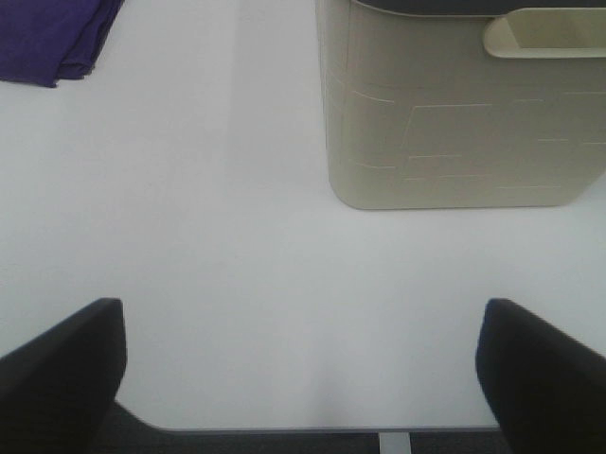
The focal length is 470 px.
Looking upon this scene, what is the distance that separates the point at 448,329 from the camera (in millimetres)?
330

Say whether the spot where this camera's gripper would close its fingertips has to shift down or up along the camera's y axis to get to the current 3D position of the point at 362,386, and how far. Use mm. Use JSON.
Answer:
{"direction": "down", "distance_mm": 83}

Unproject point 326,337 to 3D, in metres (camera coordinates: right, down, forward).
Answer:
(0.016, 0.087, 0.327)

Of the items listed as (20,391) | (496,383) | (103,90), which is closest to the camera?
(20,391)

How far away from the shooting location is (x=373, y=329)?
1.081ft

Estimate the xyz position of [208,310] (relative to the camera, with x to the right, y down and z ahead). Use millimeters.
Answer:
(-67, 71, 337)

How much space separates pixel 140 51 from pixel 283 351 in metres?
0.341

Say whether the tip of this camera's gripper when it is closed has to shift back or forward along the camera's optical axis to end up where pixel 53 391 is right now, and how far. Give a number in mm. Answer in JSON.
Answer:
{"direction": "back", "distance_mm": 34}

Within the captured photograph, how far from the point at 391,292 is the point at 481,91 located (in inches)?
6.07

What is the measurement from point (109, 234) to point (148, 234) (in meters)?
0.030

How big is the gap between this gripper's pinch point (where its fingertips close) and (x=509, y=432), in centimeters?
5.2

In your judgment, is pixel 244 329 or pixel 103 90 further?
pixel 103 90

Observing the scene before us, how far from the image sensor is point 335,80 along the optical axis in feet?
0.928

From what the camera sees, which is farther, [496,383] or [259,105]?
[259,105]

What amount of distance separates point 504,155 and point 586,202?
12.4cm

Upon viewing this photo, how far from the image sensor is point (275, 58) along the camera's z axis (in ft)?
1.595

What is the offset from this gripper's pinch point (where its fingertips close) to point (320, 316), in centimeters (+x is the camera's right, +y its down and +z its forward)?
(1.2, 4.4, 21.5)

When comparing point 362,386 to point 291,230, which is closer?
point 362,386

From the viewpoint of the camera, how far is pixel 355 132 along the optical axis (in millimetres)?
302

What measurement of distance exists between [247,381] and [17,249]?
20.4cm

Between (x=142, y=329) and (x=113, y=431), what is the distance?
0.212 feet

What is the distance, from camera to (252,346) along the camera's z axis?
32.4 cm

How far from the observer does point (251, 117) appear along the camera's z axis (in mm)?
441

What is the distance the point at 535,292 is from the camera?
0.345 metres

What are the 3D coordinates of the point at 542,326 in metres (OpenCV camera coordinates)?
(0.051, 0.025, 0.103)

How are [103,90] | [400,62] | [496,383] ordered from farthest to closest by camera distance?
[103,90] > [400,62] > [496,383]

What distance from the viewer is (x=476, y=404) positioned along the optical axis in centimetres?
30.3
